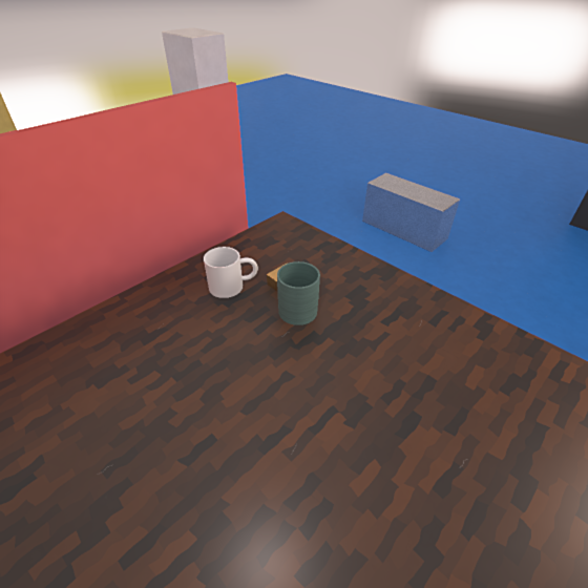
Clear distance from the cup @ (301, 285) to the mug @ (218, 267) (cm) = 8.5
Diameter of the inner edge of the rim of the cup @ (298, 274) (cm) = 7.7
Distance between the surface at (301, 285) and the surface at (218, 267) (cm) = 17.7
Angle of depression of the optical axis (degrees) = 41
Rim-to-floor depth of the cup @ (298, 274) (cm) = 9.4
